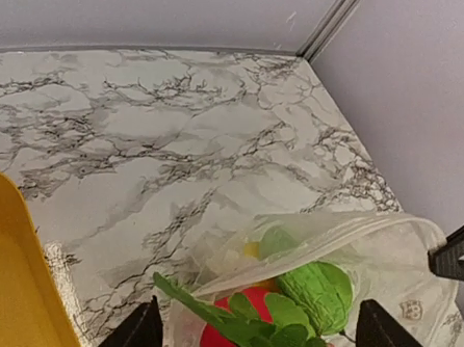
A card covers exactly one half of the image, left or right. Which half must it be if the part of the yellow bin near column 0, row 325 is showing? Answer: right
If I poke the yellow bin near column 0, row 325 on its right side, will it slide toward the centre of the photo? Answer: no
